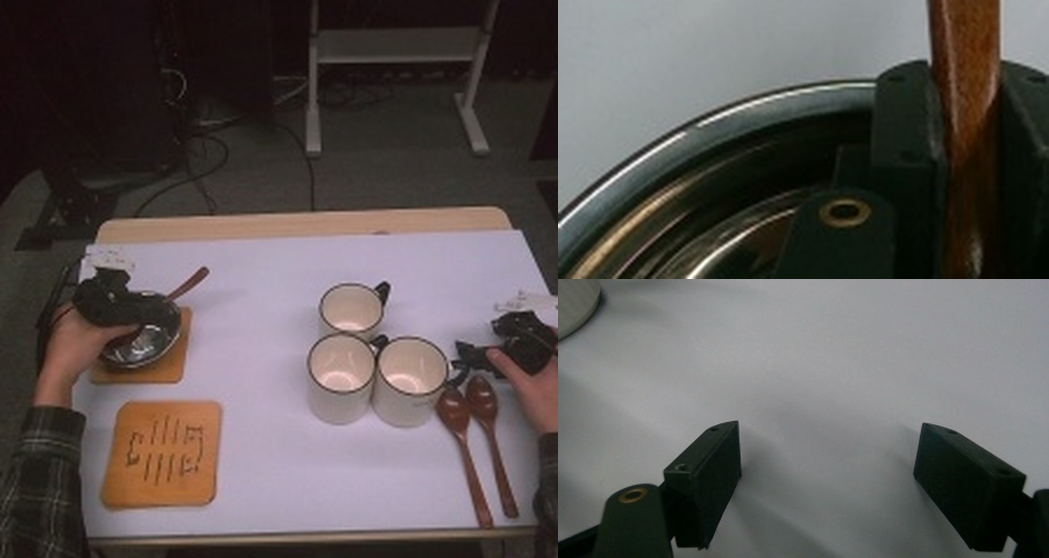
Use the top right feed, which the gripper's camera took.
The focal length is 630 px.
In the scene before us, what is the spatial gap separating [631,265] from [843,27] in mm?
107

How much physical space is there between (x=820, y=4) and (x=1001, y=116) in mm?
107

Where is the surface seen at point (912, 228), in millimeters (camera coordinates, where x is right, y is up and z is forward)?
(14, -11, 81)

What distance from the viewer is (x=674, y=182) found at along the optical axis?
0.105 meters

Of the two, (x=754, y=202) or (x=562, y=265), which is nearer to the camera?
(x=562, y=265)

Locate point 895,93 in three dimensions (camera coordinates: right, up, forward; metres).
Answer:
(0.015, 0.007, 0.098)

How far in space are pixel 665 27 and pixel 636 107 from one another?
2.7 cm

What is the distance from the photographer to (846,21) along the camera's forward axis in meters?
0.190

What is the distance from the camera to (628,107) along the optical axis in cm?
18.1

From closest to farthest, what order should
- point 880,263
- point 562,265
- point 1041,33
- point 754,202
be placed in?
point 880,263
point 562,265
point 754,202
point 1041,33

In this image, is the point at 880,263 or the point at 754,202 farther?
the point at 754,202

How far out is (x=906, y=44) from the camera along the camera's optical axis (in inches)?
7.31

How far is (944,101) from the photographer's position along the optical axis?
0.098 metres

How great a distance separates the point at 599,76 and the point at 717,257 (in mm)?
88

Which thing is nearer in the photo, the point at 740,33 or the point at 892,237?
the point at 892,237

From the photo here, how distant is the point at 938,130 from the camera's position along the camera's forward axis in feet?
0.294

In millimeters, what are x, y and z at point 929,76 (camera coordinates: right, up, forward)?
(22, 11, 106)

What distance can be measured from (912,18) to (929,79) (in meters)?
0.090

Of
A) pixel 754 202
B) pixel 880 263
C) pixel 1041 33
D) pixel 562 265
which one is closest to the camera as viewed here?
pixel 880 263

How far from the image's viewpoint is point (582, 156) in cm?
17.6

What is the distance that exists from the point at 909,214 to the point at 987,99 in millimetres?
28

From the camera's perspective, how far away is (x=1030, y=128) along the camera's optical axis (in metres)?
0.083

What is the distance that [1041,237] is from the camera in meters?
0.077
